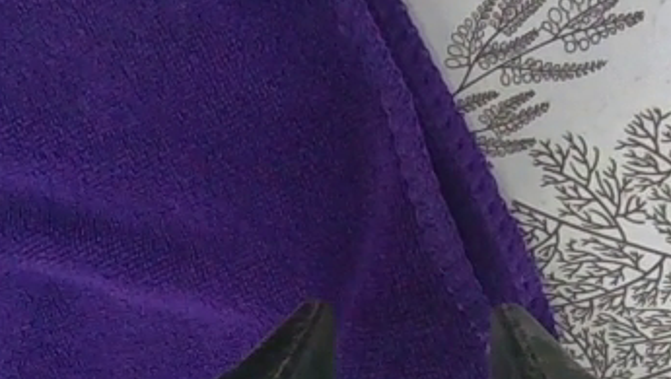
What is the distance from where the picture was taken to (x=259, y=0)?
15.8 cm

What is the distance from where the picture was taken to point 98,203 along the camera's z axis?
183 millimetres

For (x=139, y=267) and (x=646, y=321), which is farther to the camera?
(x=139, y=267)

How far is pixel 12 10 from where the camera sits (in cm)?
17.5

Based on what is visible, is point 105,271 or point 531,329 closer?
point 531,329

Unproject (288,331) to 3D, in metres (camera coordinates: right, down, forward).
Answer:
(-0.007, 0.022, 0.128)

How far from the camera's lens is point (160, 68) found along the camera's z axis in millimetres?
170

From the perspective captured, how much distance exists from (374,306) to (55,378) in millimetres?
86

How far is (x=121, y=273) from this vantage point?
18.6 cm

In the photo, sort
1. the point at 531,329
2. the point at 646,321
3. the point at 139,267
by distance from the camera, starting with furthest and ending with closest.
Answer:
the point at 139,267 → the point at 646,321 → the point at 531,329

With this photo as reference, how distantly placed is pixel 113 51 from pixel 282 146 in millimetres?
38

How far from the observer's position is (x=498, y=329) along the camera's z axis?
0.127 meters

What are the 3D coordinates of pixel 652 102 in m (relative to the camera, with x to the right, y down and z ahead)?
(0.055, -0.015, 0.142)

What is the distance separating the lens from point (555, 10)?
0.142 meters

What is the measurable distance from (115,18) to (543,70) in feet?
0.271

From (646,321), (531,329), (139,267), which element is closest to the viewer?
(531,329)

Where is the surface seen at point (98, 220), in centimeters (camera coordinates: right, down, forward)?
(-5.0, 0.7, 18.4)

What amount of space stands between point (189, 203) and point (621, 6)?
0.305 ft

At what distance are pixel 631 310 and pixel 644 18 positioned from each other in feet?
0.182

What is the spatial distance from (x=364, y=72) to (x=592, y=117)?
0.042 meters

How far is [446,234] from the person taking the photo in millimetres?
158

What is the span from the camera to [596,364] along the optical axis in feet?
0.536
